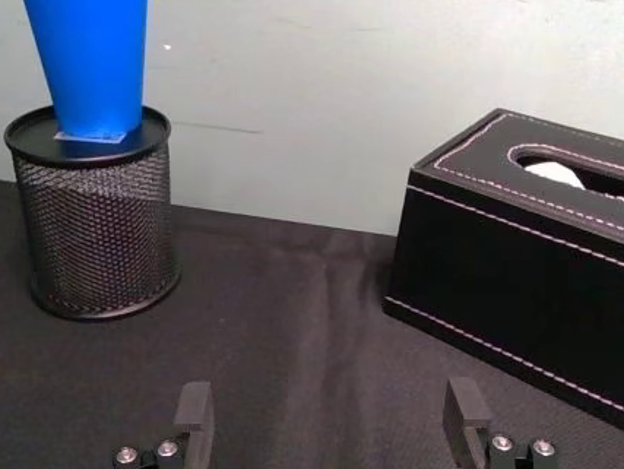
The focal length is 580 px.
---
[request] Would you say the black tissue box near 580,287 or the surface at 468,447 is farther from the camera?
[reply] the black tissue box near 580,287
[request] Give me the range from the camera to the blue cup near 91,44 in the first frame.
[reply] 26.4 cm
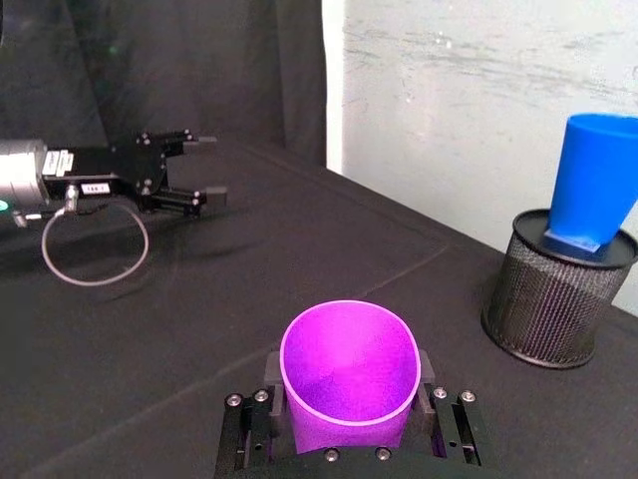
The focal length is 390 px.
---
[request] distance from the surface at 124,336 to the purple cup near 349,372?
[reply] 23.8 cm
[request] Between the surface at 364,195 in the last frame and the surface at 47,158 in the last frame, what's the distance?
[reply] 39.1 cm
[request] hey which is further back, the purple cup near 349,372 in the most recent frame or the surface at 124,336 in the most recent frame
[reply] the surface at 124,336 in the most recent frame
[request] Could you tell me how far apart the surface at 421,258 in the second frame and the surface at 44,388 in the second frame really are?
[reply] 36.1 cm
